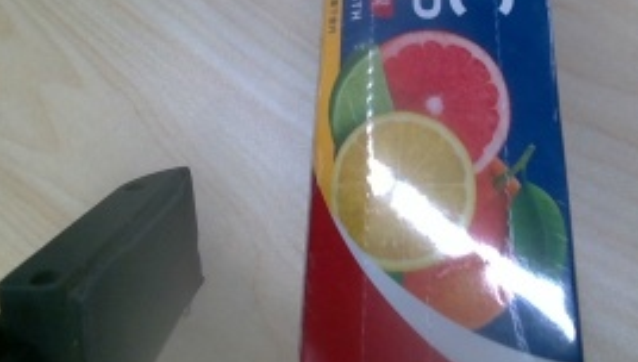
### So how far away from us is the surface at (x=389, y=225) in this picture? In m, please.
about 0.10 metres

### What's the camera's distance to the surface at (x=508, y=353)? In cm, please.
about 9 centimetres

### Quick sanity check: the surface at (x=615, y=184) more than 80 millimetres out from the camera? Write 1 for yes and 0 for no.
1

